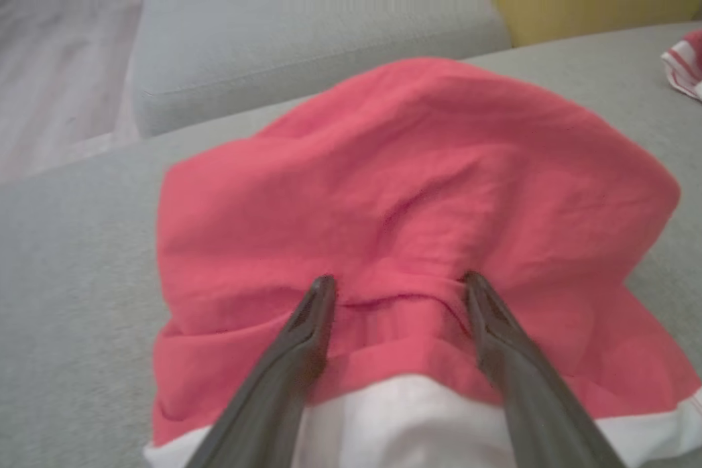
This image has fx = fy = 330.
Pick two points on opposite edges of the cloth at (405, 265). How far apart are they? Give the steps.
Real size ≈ 16.0 cm
Opposite edges: (160, 271), (639, 260)
Size in the image = √((639 - 160)² + (271 - 260)²) = 479 px
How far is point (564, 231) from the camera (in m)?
0.102
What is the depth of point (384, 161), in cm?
9.6
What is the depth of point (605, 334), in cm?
13.1
